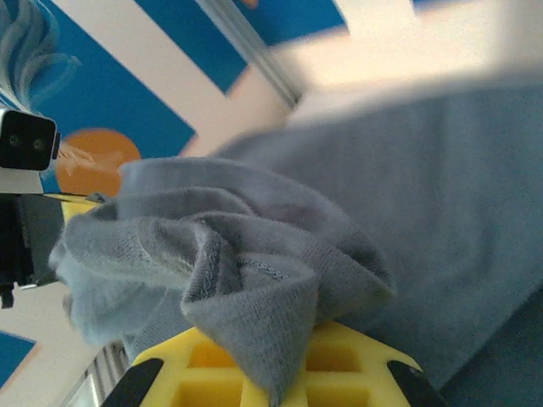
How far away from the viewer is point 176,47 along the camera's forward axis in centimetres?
68.4

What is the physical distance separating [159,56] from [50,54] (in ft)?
0.624

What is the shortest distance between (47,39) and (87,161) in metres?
0.214

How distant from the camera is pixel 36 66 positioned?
56.2 centimetres

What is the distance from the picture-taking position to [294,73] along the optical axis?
77.2cm

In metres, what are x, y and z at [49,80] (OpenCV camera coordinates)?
(-0.384, -0.216, 0.576)

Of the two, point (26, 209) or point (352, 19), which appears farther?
point (352, 19)

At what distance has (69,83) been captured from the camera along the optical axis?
1.946 ft

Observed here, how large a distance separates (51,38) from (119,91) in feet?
0.428

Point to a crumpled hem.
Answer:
[238,246]

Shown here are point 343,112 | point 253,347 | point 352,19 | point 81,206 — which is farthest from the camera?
point 343,112

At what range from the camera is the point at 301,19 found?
0.612m

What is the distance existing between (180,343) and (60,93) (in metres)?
0.668

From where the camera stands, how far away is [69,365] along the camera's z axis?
0.693 m

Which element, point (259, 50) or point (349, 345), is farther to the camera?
point (259, 50)

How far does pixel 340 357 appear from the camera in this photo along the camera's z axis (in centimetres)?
7.2

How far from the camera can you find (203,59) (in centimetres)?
72.0

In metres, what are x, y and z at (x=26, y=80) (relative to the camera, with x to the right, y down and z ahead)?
(-0.412, -0.208, 0.559)
